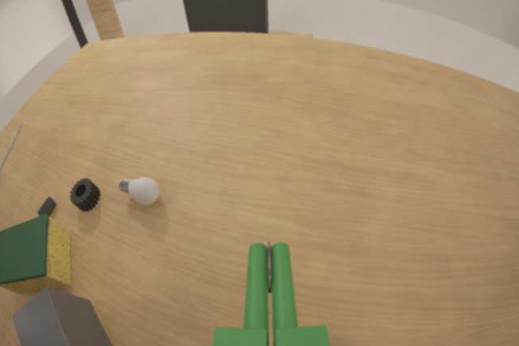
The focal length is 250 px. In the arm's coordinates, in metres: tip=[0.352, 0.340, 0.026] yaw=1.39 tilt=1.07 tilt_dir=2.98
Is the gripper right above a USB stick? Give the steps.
USB stick: pixel (46, 207)
Where the gripper would land if lowered vertically: (271, 263)
Error right in the picture ≈ -0.257 m
Error up in the picture ≈ 0.034 m
Picture right, in the arm's axes = (cos(yaw), sin(yaw)) = (cos(1.39), sin(1.39)) = (0.180, 0.984)
Picture up, in the arm's axes = (-sin(yaw), cos(yaw)) = (-0.984, 0.180)
Move = error right × picture right + error up × picture up = -0.257 × (0.180, 0.984) + 0.034 × (-0.984, 0.180) = (-0.080, -0.247) m
New position = tip + move = (0.352, 0.340) + (-0.080, -0.247) = (0.272, 0.093) m
Distance to move = √((-0.080)² + (-0.247)²) = 0.260 m
Lined up (within 0.02 m)? 0.260 ≥ 0.02, so no
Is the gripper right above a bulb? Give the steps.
Bulb: pixel (140, 189)
Where the gripper would land if lowered vertically: (271, 263)
Error right in the picture ≈ -0.114 m
Error up in the picture ≈ 0.054 m
Picture right, in the arm's axes = (cos(yaw), sin(yaw)) = (cos(1.39), sin(1.39)) = (0.180, 0.984)
Picture up, in the arm's axes = (-sin(yaw), cos(yaw)) = (-0.984, 0.180)
Move = error right × picture right + error up × picture up = -0.114 × (0.180, 0.984) + 0.054 × (-0.984, 0.180) = (-0.074, -0.102) m
New position = tip + move = (0.352, 0.340) + (-0.074, -0.102) = (0.278, 0.238) m
Distance to move = √((-0.074)² + (-0.102)²) = 0.126 m
Lined up (within 0.02 m)? 0.126 ≥ 0.02, so no
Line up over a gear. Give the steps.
Gear: pixel (87, 197)
Where the gripper would land if lowered vertically: (271, 263)
Error right in the picture ≈ -0.186 m
Error up in the picture ≈ 0.048 m
Picture right, in the arm's axes = (cos(yaw), sin(yaw)) = (cos(1.39), sin(1.39)) = (0.180, 0.984)
Picture up, in the arm's axes = (-sin(yaw), cos(yaw)) = (-0.984, 0.180)
Move = error right × picture right + error up × picture up = -0.186 × (0.180, 0.984) + 0.048 × (-0.984, 0.180) = (-0.081, -0.174) m
New position = tip + move = (0.352, 0.340) + (-0.081, -0.174) = (0.271, 0.166) m
Distance to move = √((-0.081)² + (-0.174)²) = 0.192 m
Lined up to begin with (within 0.02 m)? 0.192 ≥ 0.02, so no
